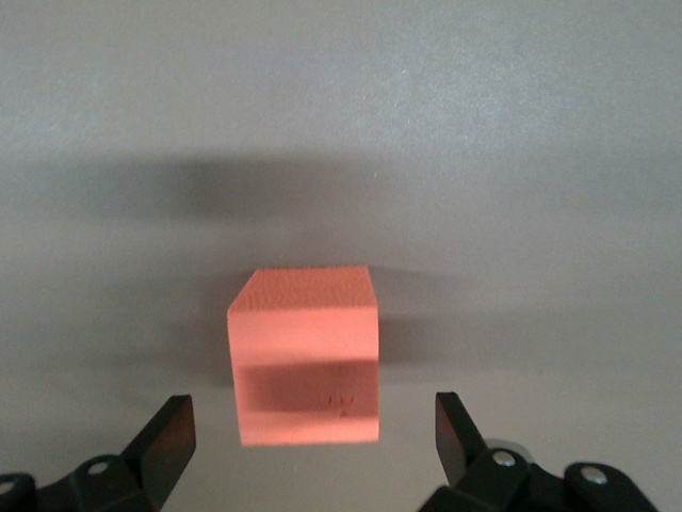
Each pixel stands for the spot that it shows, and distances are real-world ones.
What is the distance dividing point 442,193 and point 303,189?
6.9cm

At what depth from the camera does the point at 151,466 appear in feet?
0.38

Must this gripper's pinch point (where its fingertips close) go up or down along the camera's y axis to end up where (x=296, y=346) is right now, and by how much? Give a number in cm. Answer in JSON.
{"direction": "up", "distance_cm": 2.6}

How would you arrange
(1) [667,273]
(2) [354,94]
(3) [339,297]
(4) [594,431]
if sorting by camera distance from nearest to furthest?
(3) [339,297] < (2) [354,94] < (1) [667,273] < (4) [594,431]

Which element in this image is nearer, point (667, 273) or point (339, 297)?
point (339, 297)

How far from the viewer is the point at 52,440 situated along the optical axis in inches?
9.48

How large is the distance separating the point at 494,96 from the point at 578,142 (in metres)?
0.05

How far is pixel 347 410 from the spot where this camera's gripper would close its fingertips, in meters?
0.01

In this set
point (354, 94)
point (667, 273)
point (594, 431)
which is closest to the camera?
point (354, 94)

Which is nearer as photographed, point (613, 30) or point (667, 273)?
point (613, 30)

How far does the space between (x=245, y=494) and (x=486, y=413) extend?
0.504 feet

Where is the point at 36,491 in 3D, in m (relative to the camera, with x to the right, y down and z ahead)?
(-0.079, 0.060, 0.106)

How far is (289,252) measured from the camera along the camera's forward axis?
0.21 meters

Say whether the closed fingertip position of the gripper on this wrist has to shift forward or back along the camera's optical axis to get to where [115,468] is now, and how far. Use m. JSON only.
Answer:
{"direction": "back", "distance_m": 0.058}

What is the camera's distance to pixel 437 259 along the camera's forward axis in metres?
0.21

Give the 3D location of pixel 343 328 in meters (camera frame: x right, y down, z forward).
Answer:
(0.000, 0.027, 0.157)

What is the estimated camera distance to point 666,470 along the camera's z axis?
0.812ft

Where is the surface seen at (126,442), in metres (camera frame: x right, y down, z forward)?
(-0.128, 0.108, 0.240)

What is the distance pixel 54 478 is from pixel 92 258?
142mm

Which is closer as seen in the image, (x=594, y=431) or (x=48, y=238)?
(x=48, y=238)

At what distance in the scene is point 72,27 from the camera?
18.5cm

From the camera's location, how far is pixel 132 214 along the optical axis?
8.16 inches

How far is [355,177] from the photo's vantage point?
20.3cm

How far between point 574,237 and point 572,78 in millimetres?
77

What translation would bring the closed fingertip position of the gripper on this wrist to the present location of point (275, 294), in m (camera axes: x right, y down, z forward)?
(-0.018, -0.044, 0.010)

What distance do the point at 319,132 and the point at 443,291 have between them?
103 mm

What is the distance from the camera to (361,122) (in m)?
0.20
